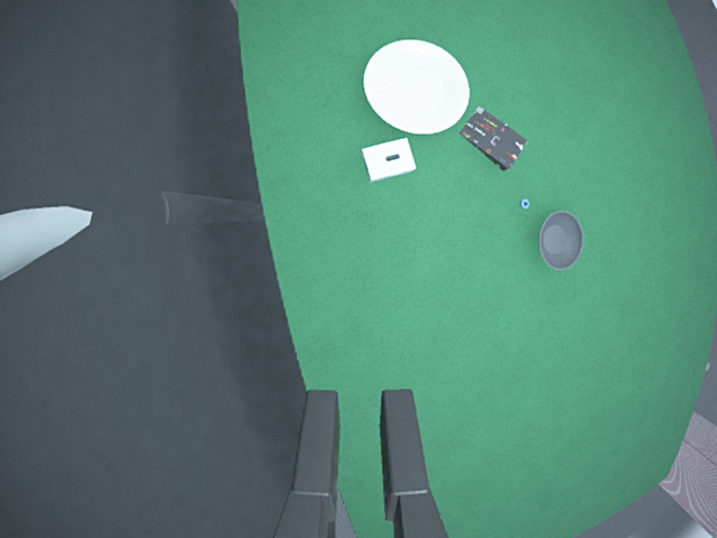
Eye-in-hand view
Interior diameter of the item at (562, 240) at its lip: 8.9 cm
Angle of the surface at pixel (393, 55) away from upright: 66°
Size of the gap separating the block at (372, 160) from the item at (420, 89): 1.4 cm
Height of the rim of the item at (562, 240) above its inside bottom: 2.1 cm
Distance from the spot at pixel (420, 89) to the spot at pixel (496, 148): 14.3 cm
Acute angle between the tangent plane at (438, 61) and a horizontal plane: 25°
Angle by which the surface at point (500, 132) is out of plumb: 76°
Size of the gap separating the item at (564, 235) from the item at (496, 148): 9.7 cm
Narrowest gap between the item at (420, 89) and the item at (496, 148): 2.3 cm
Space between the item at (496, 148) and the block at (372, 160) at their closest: 8.8 cm
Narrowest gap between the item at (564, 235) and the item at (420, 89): 20.1 cm
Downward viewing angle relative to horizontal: 81°
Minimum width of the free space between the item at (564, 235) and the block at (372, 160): 21.6 cm
